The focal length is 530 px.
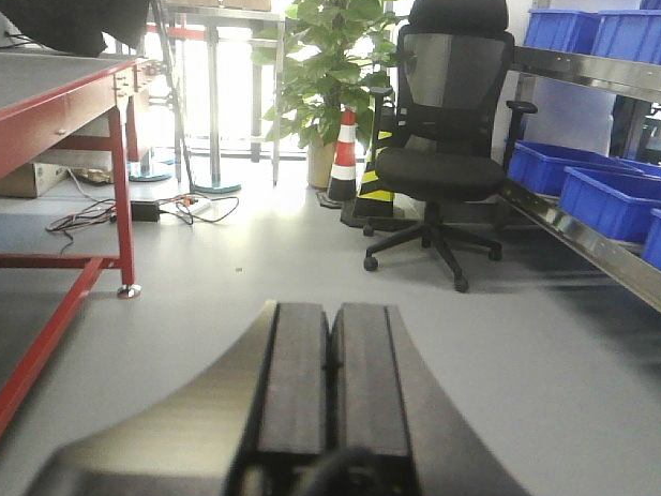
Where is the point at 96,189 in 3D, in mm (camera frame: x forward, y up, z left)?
(2789, 313, 1237)

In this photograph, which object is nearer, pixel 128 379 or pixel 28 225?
pixel 128 379

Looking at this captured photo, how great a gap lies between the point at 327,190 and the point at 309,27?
884mm

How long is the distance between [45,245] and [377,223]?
141.0 cm

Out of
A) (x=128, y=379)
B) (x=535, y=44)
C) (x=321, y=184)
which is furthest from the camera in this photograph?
(x=321, y=184)

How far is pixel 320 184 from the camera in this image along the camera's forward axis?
3.02 m

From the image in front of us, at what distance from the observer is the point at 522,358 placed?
166.3cm

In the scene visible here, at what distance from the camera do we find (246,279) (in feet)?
6.59

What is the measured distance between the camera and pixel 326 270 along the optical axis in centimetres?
212.3

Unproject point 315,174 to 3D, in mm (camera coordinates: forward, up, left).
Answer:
(3002, 423, 86)

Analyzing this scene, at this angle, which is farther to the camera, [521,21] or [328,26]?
[328,26]

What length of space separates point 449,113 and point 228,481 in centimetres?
230.5

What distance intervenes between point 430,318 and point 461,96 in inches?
38.89

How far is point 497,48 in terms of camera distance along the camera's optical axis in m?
2.17

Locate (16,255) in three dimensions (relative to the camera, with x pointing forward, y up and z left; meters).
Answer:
(1.738, -0.024, 1.031)

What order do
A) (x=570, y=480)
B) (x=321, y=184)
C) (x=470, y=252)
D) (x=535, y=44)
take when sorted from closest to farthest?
(x=570, y=480)
(x=535, y=44)
(x=470, y=252)
(x=321, y=184)

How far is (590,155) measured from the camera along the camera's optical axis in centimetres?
232.5

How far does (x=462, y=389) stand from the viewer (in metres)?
1.51

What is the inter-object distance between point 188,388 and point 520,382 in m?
1.61

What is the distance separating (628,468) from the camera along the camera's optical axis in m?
1.29

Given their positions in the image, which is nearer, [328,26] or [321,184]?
[328,26]

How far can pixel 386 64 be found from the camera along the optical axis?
8.621 ft

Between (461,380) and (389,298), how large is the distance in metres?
0.49
